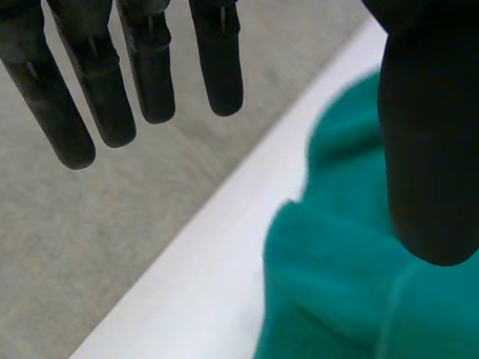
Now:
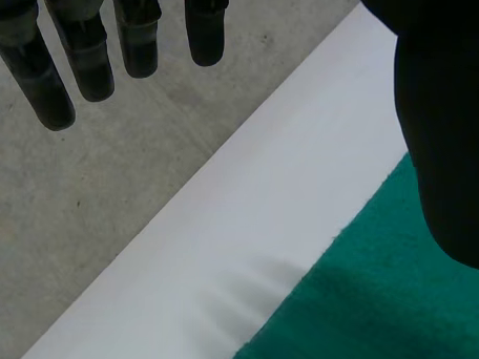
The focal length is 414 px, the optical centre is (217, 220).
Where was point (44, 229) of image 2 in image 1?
[71, 258]
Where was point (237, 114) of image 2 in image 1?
[245, 145]
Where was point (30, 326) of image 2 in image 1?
[59, 348]
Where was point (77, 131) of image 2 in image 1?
[99, 167]
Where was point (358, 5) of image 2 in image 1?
[355, 40]
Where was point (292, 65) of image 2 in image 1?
[295, 98]
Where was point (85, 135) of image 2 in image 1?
[106, 171]
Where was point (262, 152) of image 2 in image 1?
[269, 186]
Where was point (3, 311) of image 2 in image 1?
[35, 334]
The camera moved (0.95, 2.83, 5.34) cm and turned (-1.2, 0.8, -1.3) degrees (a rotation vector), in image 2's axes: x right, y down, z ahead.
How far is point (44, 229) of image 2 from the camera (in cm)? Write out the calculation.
Same point in image 1: (71, 258)
Lens distortion: small
Without the rotation = (71, 258) rotated by (1.2, -0.8, 1.3) degrees = (64, 246)
Disparity in x = 64 − 44 = 20 px
Pixels from centre = 64 − 217 = -153 px
Depth = (focal length × move right − pixels from centre × move ahead) / disparity = (414 × 0.95 − (-153) × 5.34) / 20 = (393.3 − (-817.02)) / 20 = 1210.32 / 20 = 60.5 cm
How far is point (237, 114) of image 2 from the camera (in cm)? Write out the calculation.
Same point in image 1: (245, 145)
Lens distortion: small
Without the rotation = (245, 145) rotated by (1.2, -0.8, 1.3) degrees = (241, 137)
Disparity in y = 137 − 114 = 23 px
Pixels from centre = 137 − 220 = -83 px
Depth = (focal length × move down − pixels from centre × move ahead) / disparity = (414 × 2.83 − (-83) × 5.34) / 23 = (1171.62 − (-443.22)) / 23 = 1614.84 / 23 = 70.2 cm
